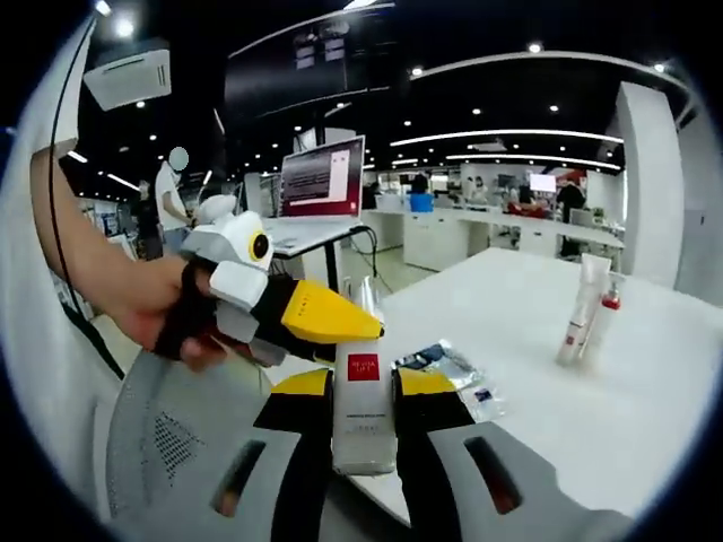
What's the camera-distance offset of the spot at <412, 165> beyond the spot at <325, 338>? approximately 200.0 inches
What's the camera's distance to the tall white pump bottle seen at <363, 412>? approximately 3.4 inches
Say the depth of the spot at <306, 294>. approximately 4.9 inches
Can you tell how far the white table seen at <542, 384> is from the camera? approximately 10.2 inches
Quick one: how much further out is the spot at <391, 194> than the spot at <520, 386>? approximately 127.5 inches
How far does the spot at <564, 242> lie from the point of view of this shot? approximately 114.7 inches
